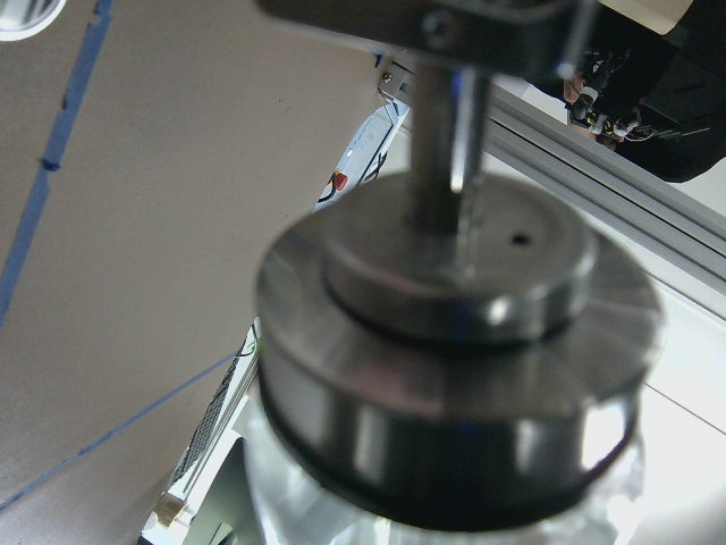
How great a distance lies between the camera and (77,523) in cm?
52.8

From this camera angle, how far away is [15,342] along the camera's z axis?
0.277 metres

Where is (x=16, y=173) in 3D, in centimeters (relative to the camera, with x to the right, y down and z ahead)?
(-14.3, -4.0, 21.5)

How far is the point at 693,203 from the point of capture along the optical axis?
1.639 feet

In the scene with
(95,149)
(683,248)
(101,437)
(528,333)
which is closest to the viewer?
(528,333)

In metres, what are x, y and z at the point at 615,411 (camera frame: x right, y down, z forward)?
(0.054, 0.031, 0.114)

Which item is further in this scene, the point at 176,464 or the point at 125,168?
the point at 176,464

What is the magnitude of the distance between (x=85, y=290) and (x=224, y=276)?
7.48 inches

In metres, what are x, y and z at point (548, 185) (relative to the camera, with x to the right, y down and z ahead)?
(0.187, -0.086, 0.533)

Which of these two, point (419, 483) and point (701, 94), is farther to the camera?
point (701, 94)

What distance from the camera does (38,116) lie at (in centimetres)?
20.8

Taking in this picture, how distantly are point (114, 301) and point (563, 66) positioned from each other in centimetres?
32.2

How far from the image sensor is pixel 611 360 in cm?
11.6

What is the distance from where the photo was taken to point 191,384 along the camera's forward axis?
600mm

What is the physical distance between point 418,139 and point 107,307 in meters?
0.288

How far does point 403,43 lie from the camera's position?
0.101 m

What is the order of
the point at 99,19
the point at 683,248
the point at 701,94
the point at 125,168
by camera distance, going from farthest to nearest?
the point at 701,94, the point at 683,248, the point at 125,168, the point at 99,19

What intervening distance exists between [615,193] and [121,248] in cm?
44.7

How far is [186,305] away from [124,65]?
256 millimetres

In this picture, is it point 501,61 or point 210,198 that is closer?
point 501,61

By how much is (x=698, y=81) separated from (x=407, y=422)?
1.202m

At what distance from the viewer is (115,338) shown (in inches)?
14.69

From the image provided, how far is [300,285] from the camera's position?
13.2 cm
